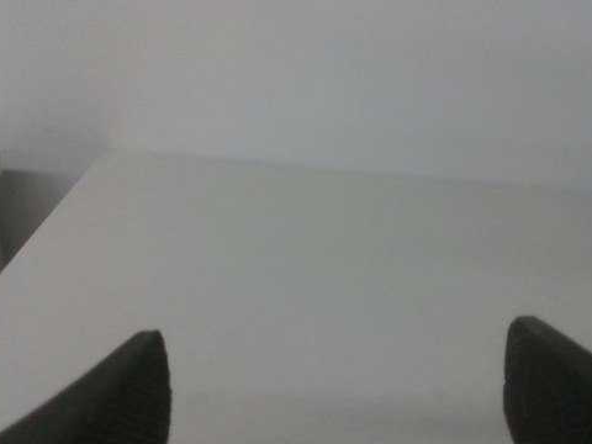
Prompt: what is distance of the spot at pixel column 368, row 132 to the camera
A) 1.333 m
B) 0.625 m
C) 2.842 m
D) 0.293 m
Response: B) 0.625 m

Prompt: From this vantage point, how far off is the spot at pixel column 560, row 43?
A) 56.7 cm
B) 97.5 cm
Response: A) 56.7 cm

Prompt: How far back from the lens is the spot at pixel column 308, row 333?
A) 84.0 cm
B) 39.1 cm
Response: B) 39.1 cm

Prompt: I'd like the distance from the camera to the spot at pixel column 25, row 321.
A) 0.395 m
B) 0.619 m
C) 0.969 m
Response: A) 0.395 m

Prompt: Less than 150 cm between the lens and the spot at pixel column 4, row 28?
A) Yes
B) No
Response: A) Yes

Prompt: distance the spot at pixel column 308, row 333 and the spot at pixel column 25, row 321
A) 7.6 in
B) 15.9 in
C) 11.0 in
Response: A) 7.6 in

